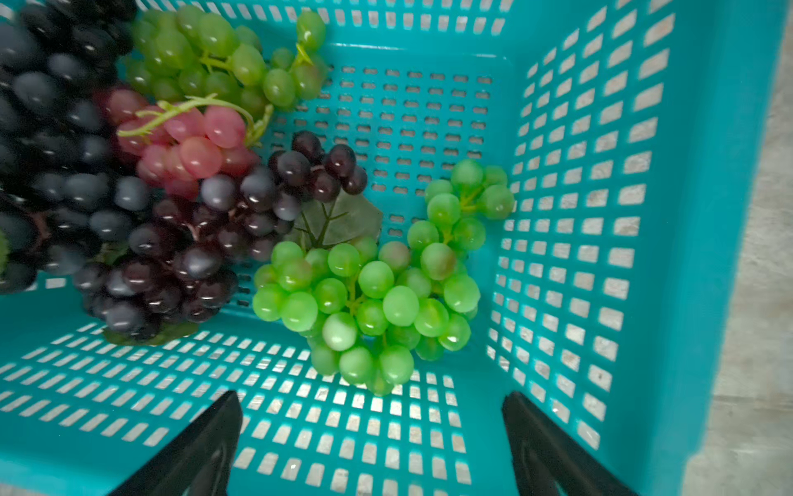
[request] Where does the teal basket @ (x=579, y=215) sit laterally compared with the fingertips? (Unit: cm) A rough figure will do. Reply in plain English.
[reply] The side-to-side move that centers the gripper on the teal basket @ (x=579, y=215) is 9 cm right.
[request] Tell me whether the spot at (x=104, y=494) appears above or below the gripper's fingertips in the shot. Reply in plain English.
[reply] The spot at (x=104, y=494) appears below the gripper's fingertips in the shot.
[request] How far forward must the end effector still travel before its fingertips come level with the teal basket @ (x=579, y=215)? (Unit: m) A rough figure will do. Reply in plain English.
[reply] The gripper's remaining advance to be level with the teal basket @ (x=579, y=215) is 0.06 m.
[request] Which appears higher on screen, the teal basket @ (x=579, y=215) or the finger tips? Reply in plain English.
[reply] The teal basket @ (x=579, y=215) is higher in the photo.
